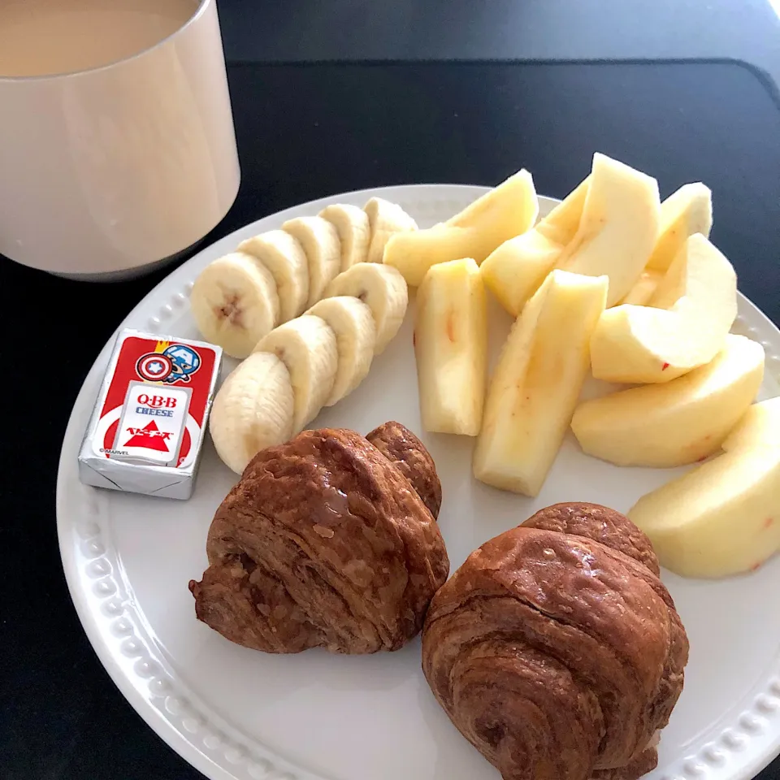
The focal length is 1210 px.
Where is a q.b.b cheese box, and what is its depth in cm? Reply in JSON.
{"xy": [150, 416], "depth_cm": 28.9}
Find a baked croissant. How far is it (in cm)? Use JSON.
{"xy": [326, 544], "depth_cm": 24.9}
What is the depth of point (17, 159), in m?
0.285
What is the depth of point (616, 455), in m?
0.296
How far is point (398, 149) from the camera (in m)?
0.384
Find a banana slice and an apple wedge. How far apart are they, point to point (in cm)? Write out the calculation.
Banana slice: at (253, 410), depth ≈ 28.8 cm
Apple wedge: at (538, 382), depth ≈ 29.7 cm
Gap across the image ≈ 6.9 cm
Depth gap = 29.7 − 28.8 = 0.9 cm
Straight-line distance = √(gap across the image² + depth gap²) = √(6.9² + 0.9²) = 7.0 cm
